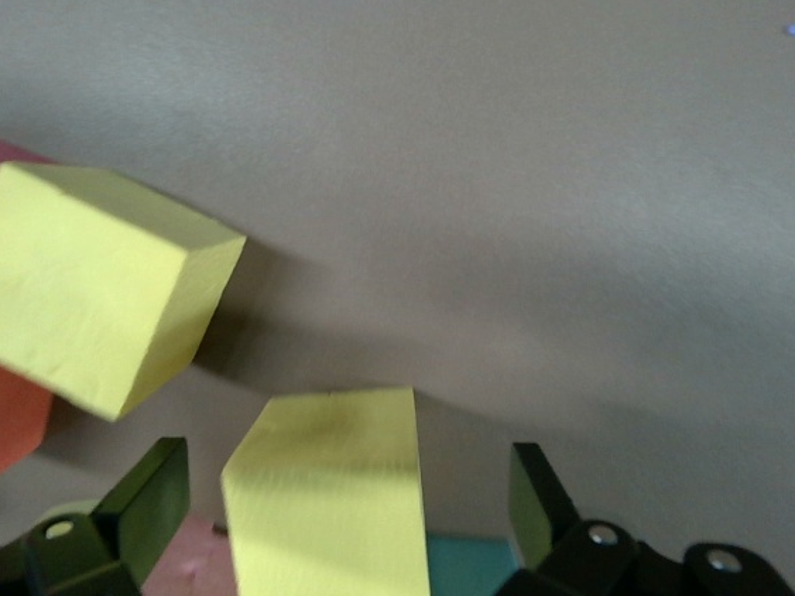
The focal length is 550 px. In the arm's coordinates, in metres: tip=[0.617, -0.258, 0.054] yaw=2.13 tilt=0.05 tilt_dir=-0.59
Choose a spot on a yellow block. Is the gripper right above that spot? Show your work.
Yellow block: at (331, 497)
Spot straight below the gripper: (349, 469)
Error right in the image ≈ -0.005 m
Error up in the image ≈ -0.008 m
Image right, in the arm's axes = (cos(yaw), sin(yaw)) = (cos(2.13), sin(2.13)) = (-0.531, 0.848)
Image up, in the arm's axes = (-sin(yaw), cos(yaw)) = (-0.848, -0.531)
Move = error right × image right + error up × image up = -0.005 × (-0.531, 0.848) + (-0.008) × (-0.848, -0.531) = (0.009, 0.000) m
Target = tip + move = (0.617, -0.258) + (0.009, 0.000) = (0.626, -0.258) m
Length of the move = √(0.009² + 0.000²) = 0.009 m
Lined up (within 0.02 m)? 0.009 < 0.02, so yes
